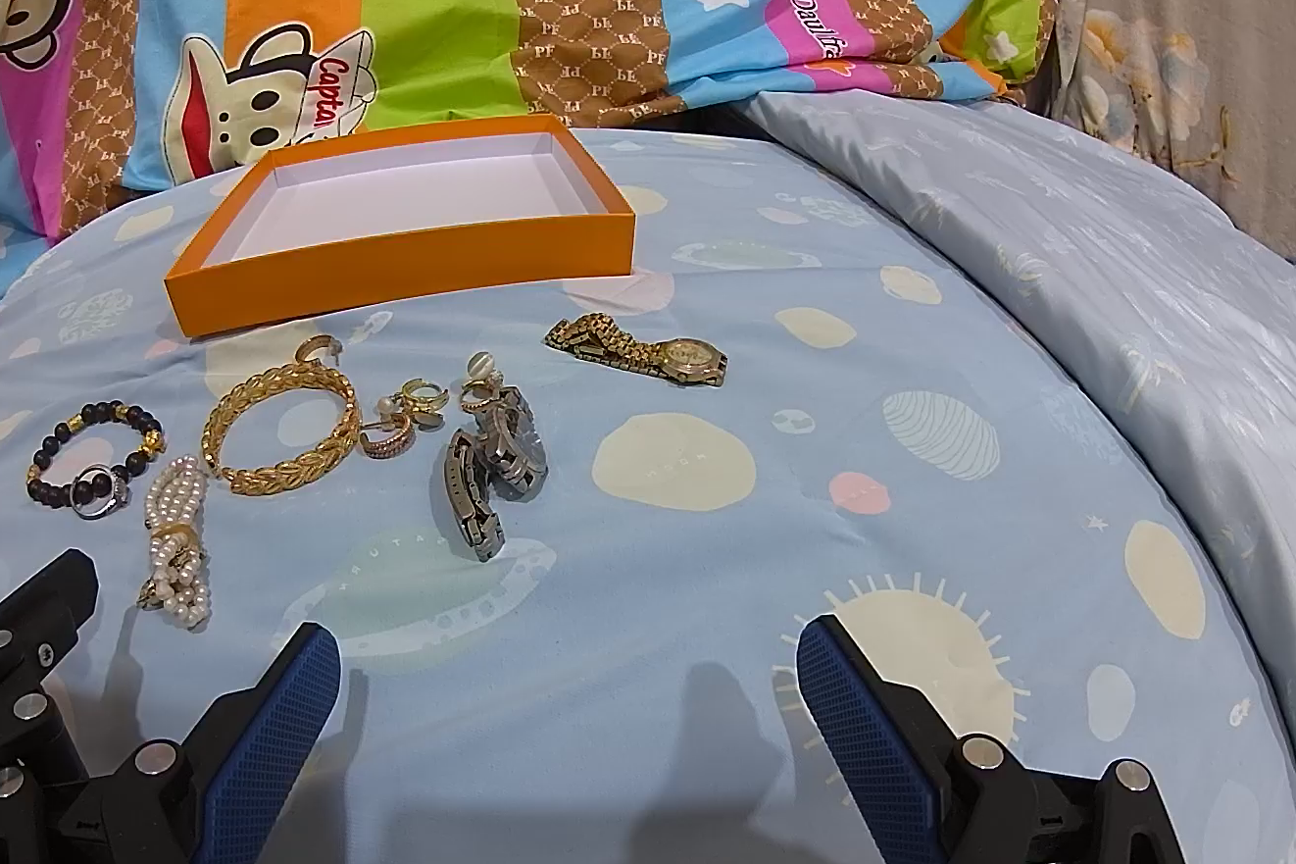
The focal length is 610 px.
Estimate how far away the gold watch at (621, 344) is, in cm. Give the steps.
Real size: about 6.6 cm
Edge pixels: (554, 326), (725, 373)
Apparent size = sqrt((725 - 554)^2 + (373 - 326)^2) = 177 px
Depth = focal length * real size / apparent size = 610 * 6.6 / 177 = 22.7 cm
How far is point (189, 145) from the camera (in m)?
0.421
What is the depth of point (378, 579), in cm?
15.0
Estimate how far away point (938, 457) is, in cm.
17.9
